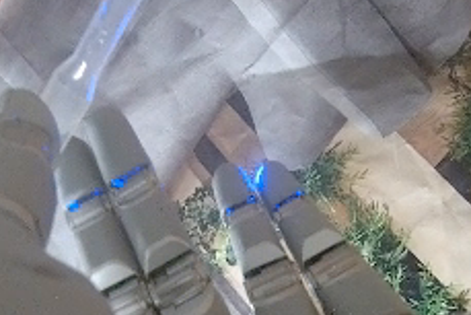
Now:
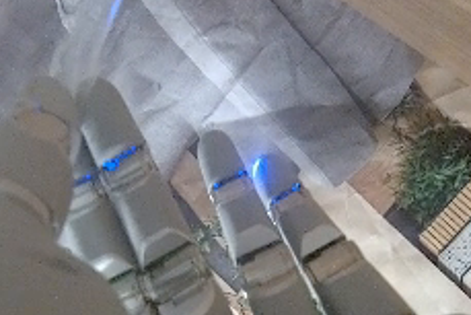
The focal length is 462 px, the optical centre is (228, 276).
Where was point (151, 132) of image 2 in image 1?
[189, 84]
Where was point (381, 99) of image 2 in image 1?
[437, 48]
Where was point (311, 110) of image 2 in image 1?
[360, 60]
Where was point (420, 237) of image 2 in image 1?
out of view
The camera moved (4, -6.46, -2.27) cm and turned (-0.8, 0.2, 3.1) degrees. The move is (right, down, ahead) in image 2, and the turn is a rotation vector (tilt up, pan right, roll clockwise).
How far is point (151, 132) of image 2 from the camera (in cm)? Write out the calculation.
In image 1: (189, 84)
Lens distortion: small, but non-square pixels can throw off triangulation
Estimated depth ≈ 66.0 cm
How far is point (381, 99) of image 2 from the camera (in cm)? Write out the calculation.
In image 1: (437, 48)
Lens distortion: small, but non-square pixels can throw off triangulation
Estimated depth ≈ 53.1 cm
